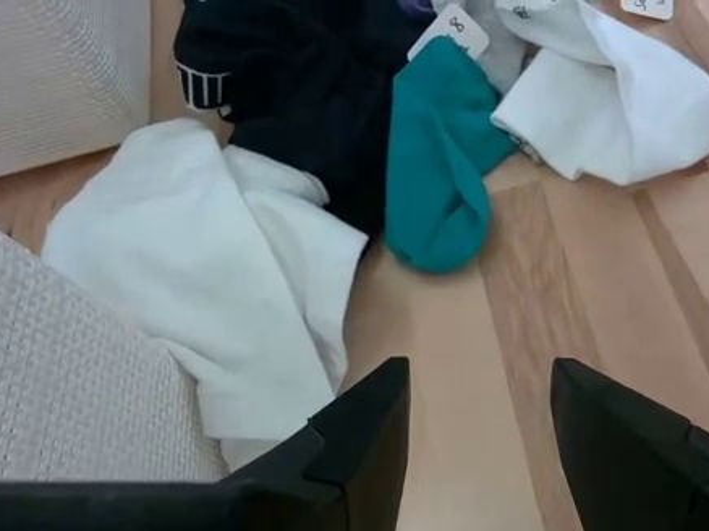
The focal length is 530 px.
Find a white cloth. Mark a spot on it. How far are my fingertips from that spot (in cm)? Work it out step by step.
Where the fingertips would meet: pixel (482, 387), depth ≈ 11.0 cm
White cloth: pixel (581, 102), depth ≈ 30.4 cm
Ahead = object depth − fingertip depth = 30.4 − 11.0 = 19.4 cm
Right of the fingertips ≈ 7.6 cm
Down from the fingertips ≈ -13.1 cm
Total distance = √(ahead² + right² + down²) = √(19.4² + 7.6² + (-13.1)²) = 24.6 cm
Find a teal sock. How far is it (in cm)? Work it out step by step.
Pixel: (449, 146)
Edges: (388, 151), (504, 159)
Apparent span = √((504 − 388)² + (159 − 151)²) = 116 px
Real span ≈ 6.9 cm
Depth = focal length × real span ÷ apparent span = 530 × 6.9 ÷ 116 = 31.5 cm
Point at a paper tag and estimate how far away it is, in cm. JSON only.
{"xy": [452, 25], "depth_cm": 33.1}
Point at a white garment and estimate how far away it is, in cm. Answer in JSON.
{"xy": [193, 237], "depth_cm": 25.7}
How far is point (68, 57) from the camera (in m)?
0.335
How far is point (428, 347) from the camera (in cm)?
27.4
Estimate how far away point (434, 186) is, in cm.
29.5
